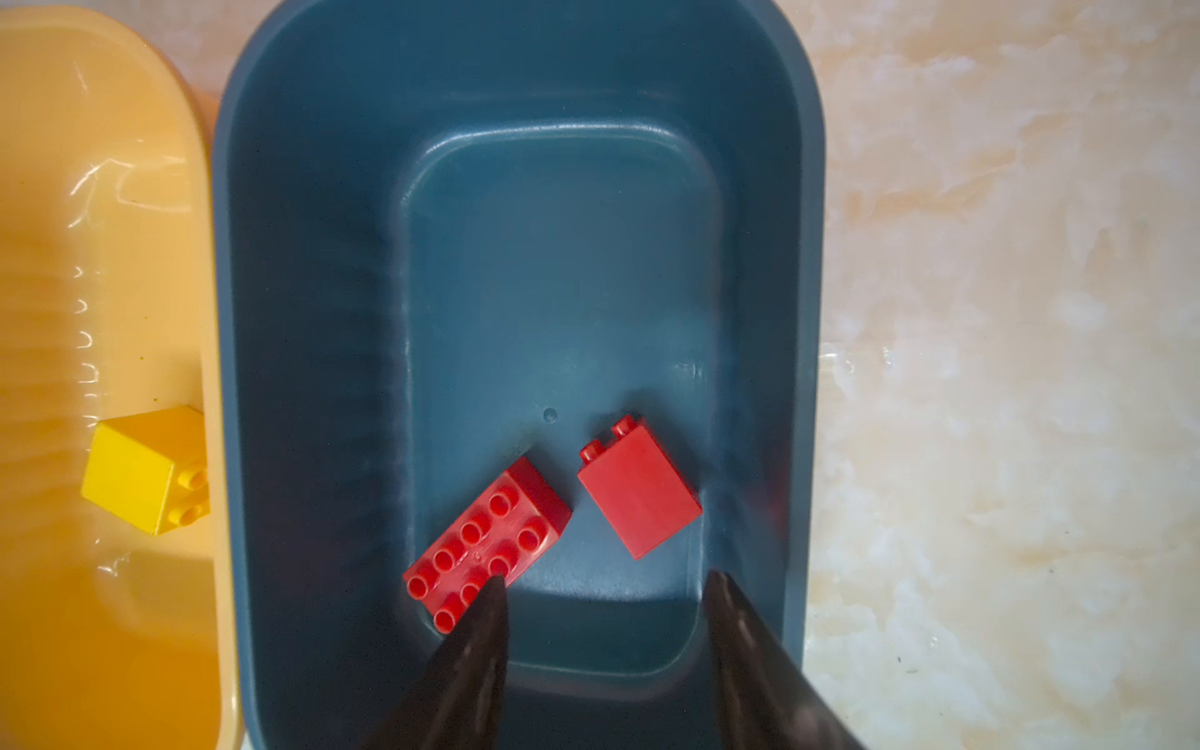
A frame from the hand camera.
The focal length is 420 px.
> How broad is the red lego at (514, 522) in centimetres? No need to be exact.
3
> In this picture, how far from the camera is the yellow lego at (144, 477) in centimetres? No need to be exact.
17
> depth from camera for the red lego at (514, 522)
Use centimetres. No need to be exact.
16
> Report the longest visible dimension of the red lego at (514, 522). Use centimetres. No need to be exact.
7
